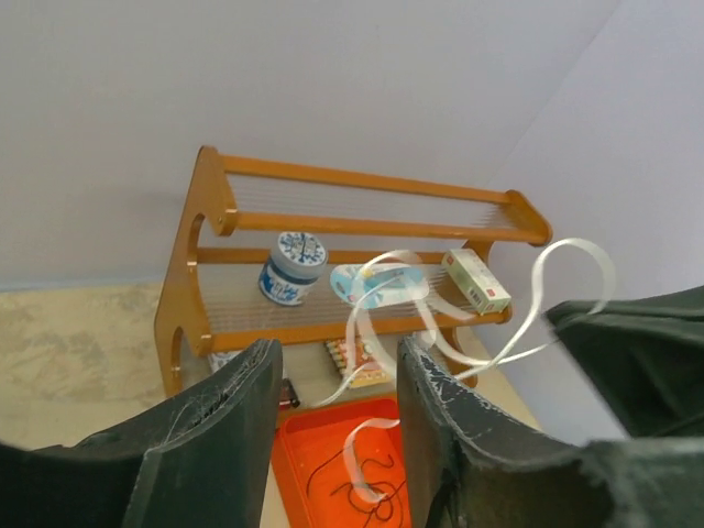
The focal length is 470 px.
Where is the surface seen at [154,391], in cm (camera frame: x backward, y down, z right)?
(-59.2, 15.9, -24.7)

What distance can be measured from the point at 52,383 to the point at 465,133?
27.39 inches

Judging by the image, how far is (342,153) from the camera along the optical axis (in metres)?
0.704

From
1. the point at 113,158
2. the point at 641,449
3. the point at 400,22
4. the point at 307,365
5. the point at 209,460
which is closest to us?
the point at 641,449

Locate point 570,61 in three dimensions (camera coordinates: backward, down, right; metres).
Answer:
(-0.786, -0.342, 0.368)

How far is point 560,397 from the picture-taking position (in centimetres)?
84.1

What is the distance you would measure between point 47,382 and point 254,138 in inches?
14.97

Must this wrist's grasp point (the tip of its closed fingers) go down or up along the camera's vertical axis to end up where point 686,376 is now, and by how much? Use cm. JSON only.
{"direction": "down", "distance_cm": 2.4}

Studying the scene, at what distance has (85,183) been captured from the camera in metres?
0.553

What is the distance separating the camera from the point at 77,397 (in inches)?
21.61

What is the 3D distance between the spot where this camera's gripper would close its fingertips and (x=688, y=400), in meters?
0.170

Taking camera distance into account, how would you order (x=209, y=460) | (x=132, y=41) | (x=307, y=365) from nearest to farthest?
(x=209, y=460) < (x=132, y=41) < (x=307, y=365)

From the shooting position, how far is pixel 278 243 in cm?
53.9

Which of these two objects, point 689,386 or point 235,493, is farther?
point 689,386

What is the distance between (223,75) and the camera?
535 millimetres

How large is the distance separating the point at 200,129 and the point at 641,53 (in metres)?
0.678

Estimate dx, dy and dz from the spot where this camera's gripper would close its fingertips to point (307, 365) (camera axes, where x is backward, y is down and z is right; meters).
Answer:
(-0.564, 0.126, -0.062)

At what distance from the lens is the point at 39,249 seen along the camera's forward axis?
589 millimetres

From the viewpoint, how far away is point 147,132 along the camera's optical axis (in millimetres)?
542

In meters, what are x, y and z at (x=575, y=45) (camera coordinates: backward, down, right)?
(-0.766, -0.359, 0.368)

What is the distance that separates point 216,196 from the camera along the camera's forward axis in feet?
1.425

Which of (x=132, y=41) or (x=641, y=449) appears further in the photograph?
(x=132, y=41)

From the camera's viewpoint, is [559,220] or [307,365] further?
[559,220]

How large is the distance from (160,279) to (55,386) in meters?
0.214

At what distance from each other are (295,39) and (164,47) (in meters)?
0.143

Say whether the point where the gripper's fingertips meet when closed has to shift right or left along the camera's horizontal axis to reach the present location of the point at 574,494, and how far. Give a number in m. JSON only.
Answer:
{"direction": "right", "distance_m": 0.022}

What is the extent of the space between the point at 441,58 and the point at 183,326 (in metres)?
0.491
